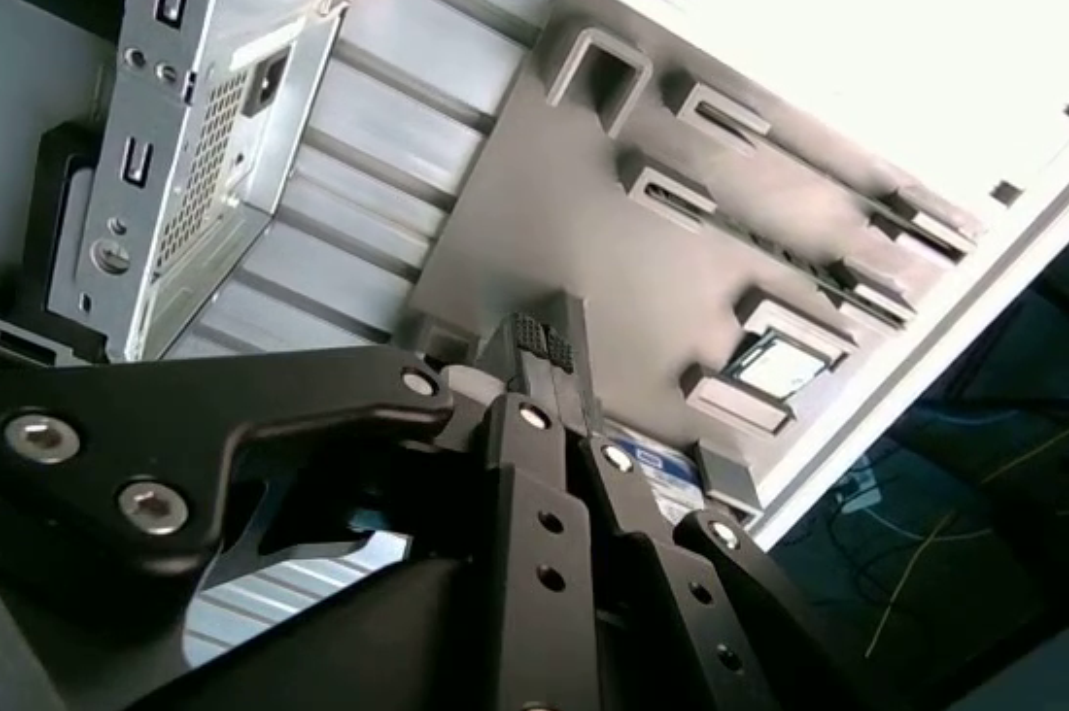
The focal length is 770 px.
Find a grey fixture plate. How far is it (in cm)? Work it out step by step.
Position in the image: (547, 222)
Edge pixels: (489, 143), (877, 348)
Apparent size = sqrt((877 - 489)^2 + (348 - 143)^2) = 439 px
Actual size: about 21.4 cm
Distance = focal length * actual size / apparent size = 770 * 21.4 / 439 = 37.5 cm
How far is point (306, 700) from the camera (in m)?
0.066
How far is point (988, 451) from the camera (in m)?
1.365
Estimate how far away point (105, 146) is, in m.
0.175
